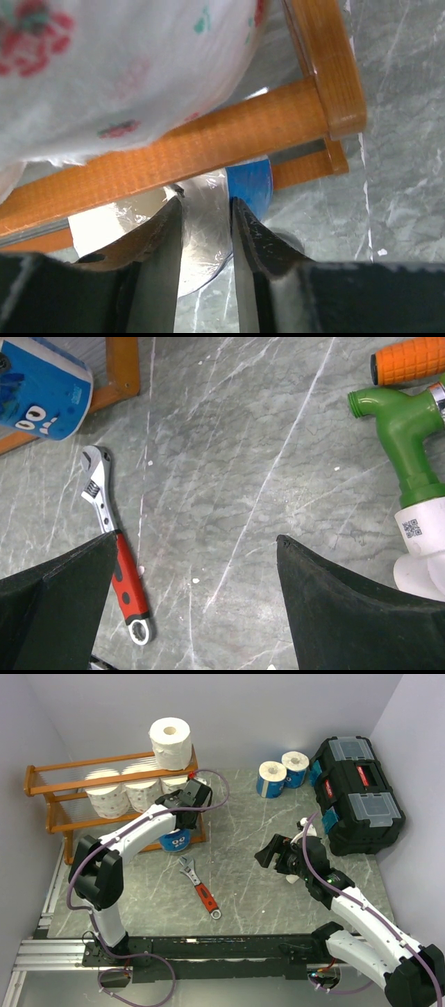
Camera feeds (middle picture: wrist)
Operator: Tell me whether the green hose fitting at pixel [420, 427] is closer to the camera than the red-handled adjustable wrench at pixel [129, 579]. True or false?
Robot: True.
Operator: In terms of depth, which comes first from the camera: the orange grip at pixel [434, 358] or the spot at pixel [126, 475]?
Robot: The orange grip at pixel [434, 358].
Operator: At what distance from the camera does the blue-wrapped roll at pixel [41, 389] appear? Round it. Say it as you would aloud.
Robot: Thirty-two centimetres.
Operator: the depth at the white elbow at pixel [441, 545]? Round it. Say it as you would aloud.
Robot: Seventeen centimetres.
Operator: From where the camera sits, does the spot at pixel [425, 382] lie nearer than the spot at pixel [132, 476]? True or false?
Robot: True.
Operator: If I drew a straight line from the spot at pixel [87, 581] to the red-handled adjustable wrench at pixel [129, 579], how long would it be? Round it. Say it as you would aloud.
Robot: Twenty-four centimetres.
